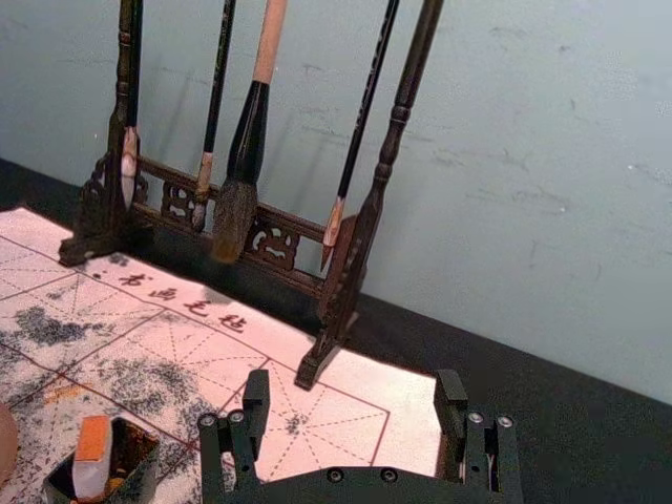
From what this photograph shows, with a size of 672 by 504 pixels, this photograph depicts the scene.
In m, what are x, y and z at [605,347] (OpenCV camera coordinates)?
(0.271, 0.095, 0.409)

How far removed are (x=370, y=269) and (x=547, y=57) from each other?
25.9 centimetres

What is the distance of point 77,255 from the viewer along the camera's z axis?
37.8 centimetres

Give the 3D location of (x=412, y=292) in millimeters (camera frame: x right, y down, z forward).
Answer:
(86, 44, 451)

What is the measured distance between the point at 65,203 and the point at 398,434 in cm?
46.4

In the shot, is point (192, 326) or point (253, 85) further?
point (192, 326)

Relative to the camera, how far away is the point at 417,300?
45.2 centimetres

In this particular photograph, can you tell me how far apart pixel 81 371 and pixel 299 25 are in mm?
361

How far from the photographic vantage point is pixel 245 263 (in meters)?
0.355

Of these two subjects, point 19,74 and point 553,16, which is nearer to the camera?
point 553,16

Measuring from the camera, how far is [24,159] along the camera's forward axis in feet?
1.873

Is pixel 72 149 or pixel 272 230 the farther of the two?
pixel 72 149

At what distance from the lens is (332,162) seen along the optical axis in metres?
0.440

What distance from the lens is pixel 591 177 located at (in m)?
0.370

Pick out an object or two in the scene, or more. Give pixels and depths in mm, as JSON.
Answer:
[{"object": "holder", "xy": [135, 478], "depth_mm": 178}, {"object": "block", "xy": [92, 458], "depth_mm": 145}]

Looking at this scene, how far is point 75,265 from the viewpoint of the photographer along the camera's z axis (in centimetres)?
38.0

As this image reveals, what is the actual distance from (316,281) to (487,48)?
0.256m

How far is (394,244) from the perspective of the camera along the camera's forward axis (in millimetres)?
443
